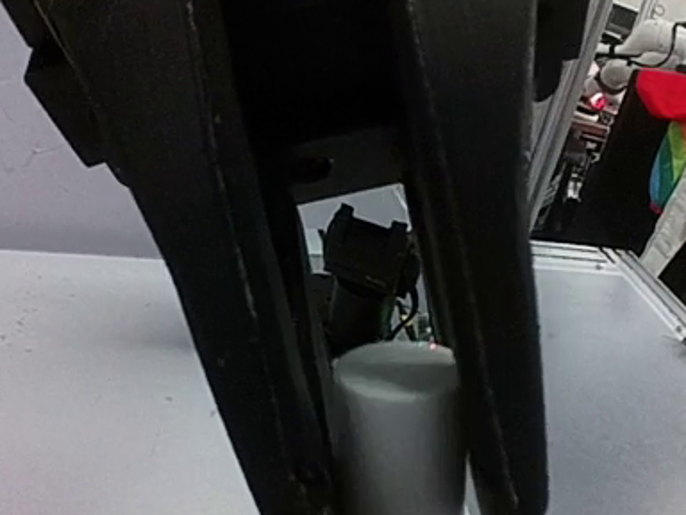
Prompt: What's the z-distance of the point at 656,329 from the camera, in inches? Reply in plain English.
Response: 29.3 in or so.

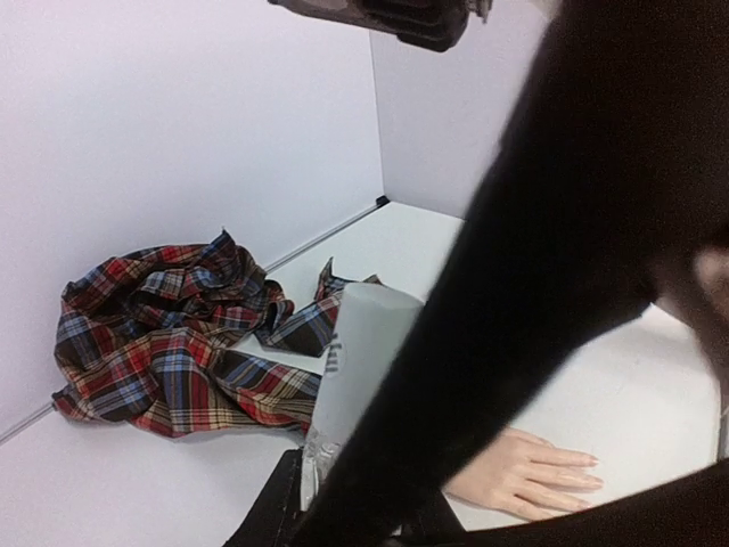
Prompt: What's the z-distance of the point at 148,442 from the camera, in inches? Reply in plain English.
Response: 14.8 in or so.

